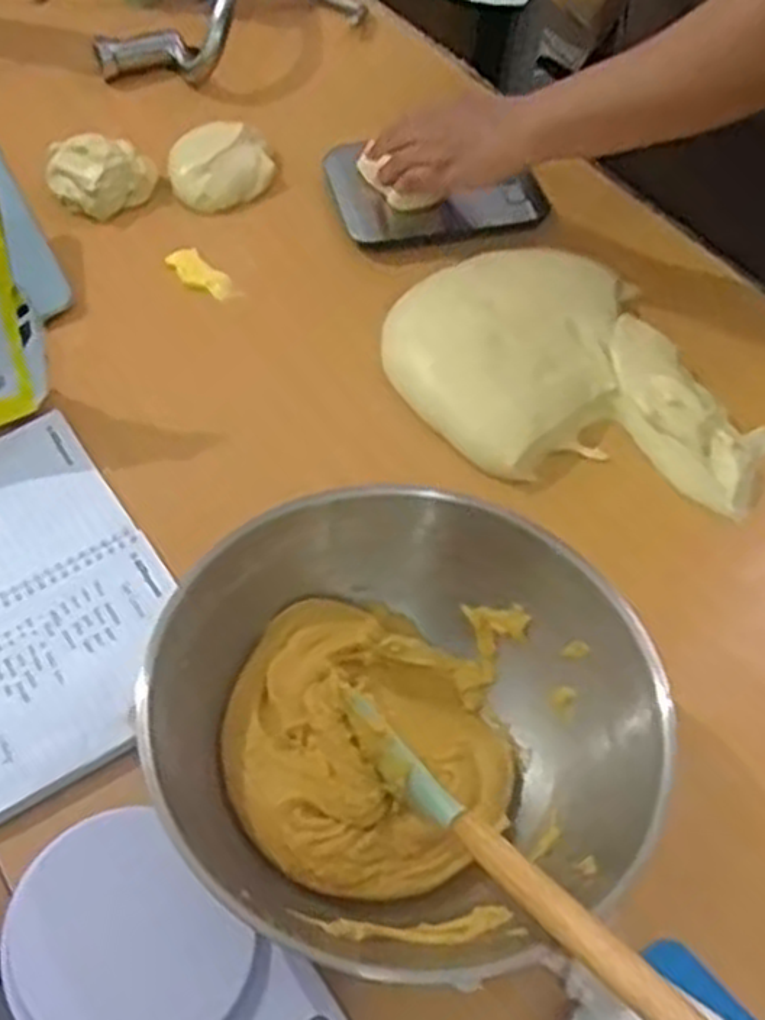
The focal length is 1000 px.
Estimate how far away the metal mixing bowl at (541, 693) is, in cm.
55.2
